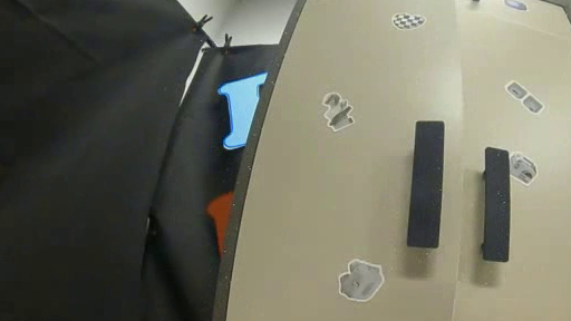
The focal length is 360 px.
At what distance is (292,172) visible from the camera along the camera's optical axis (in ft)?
1.231

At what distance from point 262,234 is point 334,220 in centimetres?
7.7

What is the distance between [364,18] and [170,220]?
2.932ft

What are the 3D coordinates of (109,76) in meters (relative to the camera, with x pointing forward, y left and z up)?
(0.946, 0.520, 0.307)

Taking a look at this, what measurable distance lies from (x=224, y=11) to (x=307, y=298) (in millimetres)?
2633

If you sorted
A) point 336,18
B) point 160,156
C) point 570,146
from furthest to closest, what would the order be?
point 160,156 → point 336,18 → point 570,146

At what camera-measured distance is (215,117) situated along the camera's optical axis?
1268 mm

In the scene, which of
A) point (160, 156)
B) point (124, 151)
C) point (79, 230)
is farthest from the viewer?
point (160, 156)

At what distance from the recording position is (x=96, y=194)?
2.930 ft

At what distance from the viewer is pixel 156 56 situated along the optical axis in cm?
114.8

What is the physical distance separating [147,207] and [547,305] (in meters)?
1.081

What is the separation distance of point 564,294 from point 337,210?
0.281m

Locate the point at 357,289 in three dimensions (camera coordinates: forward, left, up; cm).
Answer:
(28.8, -6.0, -12.5)

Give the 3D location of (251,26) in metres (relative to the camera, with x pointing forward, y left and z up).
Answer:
(2.378, 0.279, 1.082)

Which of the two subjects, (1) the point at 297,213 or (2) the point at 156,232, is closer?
(1) the point at 297,213

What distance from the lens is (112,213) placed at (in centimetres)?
93.6

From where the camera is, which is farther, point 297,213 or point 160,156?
point 160,156

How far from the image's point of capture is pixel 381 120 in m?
0.357

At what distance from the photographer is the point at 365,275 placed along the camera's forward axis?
0.290 metres

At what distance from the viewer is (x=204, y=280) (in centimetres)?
101.7

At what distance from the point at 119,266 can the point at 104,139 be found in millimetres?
405

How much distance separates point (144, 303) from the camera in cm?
97.9

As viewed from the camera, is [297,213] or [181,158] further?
[181,158]
